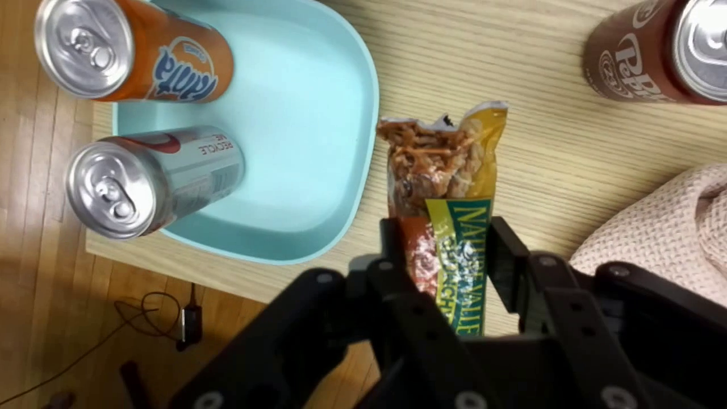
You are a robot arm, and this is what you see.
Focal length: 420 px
Question: Tell me the distance from the viewpoint to the teal tray. (in millimeters)
Answer: 313 millimeters

Question: How wide do my fingers need to spread to hold the silver can at pixel (193, 170) (millimeters)?
Answer: 54 millimeters

Question: Range to the orange can at pixel (187, 68) (millimeters)?
Answer: 243 millimeters

Question: What would the silver can at pixel (193, 170) measure tip to tip (millimeters)?
Answer: 109 millimeters

